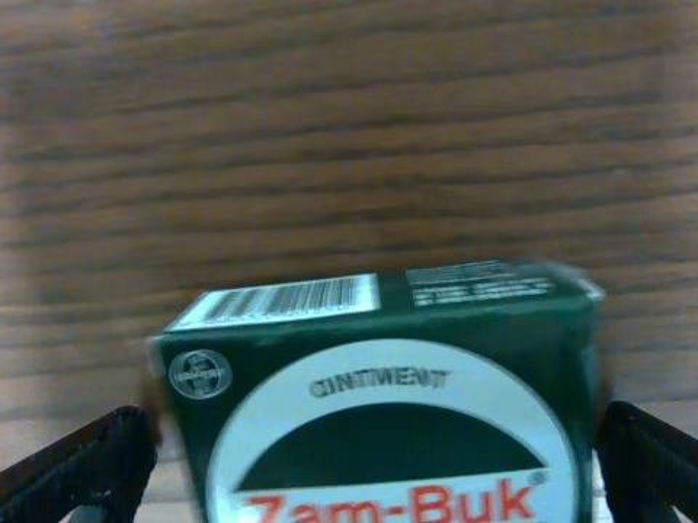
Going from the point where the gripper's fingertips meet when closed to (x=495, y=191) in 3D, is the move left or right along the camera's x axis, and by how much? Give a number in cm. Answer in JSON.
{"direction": "right", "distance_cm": 2.4}

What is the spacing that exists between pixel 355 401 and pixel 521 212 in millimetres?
45

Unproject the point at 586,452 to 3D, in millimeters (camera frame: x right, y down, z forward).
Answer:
(34, 27, 66)

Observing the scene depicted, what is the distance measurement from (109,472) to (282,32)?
0.081m

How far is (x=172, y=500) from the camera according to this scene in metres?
0.102

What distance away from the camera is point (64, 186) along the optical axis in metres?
0.086

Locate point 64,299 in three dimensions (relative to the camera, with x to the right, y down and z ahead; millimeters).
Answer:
(-55, 7, 92)

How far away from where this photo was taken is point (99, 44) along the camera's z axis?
8.0 centimetres

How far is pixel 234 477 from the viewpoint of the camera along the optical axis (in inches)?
2.64

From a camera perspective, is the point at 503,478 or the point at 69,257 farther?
the point at 69,257

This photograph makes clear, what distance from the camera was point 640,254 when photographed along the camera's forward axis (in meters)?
0.085

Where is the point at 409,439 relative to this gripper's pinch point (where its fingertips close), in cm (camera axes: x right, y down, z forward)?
(0.6, -0.9, -3.0)

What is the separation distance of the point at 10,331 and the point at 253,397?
6.1cm

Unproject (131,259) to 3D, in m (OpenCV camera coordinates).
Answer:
(-0.040, 0.000, 0.089)

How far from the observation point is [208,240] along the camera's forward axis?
0.088 m

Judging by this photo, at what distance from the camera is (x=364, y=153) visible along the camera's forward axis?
0.082m

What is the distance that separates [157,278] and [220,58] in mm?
41

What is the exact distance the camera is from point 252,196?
8.5cm

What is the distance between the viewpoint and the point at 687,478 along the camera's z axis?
2.66 inches

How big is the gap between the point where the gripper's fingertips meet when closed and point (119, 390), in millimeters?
49

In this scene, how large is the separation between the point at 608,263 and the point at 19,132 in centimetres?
10.8

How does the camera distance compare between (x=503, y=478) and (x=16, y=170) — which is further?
(x=16, y=170)

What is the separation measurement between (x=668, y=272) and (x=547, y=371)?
1.63 inches
